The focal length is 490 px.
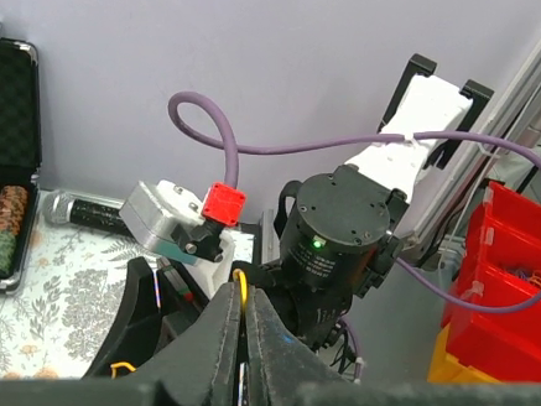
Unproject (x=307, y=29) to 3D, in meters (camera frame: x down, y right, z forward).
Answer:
(-0.233, 0.049, 0.672)

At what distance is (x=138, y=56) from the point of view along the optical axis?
0.693 metres

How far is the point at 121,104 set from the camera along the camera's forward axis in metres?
0.741

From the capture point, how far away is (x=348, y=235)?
0.275 m

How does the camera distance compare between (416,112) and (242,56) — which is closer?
(416,112)

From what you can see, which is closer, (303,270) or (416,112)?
(303,270)

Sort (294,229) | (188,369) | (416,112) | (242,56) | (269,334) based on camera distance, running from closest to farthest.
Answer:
(188,369) → (269,334) → (294,229) → (416,112) → (242,56)

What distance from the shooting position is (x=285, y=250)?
0.306 m

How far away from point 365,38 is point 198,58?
232 mm

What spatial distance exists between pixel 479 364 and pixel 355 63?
444 millimetres

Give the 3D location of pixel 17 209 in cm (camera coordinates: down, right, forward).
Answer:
(1.0, -37.0, 69.2)

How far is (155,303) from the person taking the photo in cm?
30.2

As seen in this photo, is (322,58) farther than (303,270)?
Yes

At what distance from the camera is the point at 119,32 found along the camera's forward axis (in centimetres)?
67.0

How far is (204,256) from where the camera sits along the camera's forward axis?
25.2 centimetres

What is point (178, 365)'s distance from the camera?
82 mm

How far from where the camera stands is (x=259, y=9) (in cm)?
65.3

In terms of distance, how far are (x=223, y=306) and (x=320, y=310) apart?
219 mm

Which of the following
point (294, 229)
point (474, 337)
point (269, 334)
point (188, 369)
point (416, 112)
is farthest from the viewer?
point (474, 337)

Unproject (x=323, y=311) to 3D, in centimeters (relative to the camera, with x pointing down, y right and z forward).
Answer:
(7.4, 3.6, 32.9)

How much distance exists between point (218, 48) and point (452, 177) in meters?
0.435

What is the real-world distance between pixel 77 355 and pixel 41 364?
4.3cm

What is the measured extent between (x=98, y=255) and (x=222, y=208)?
54.1 cm
